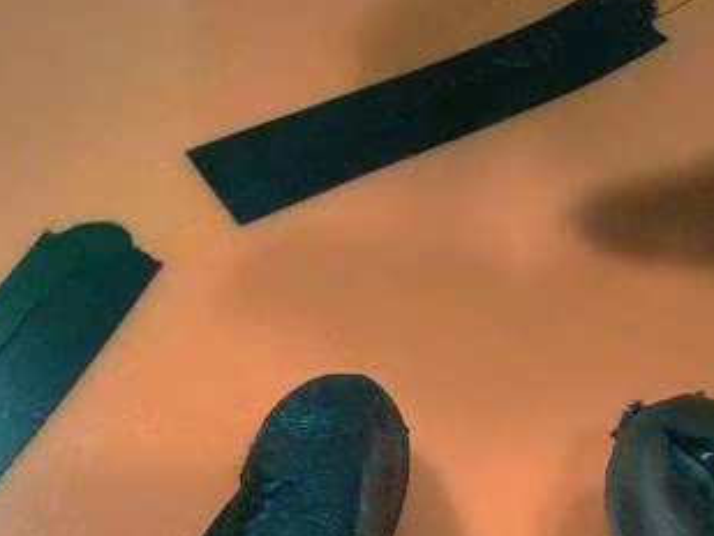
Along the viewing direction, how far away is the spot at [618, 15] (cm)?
approx. 16.9 centimeters
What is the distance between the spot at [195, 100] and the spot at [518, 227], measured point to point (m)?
approx. 0.058 meters
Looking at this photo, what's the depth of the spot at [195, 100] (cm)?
approx. 16.0 centimeters
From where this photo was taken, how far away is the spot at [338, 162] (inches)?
approx. 5.9 inches
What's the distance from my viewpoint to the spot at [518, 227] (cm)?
approx. 14.2 centimeters
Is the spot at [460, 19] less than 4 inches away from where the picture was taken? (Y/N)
N
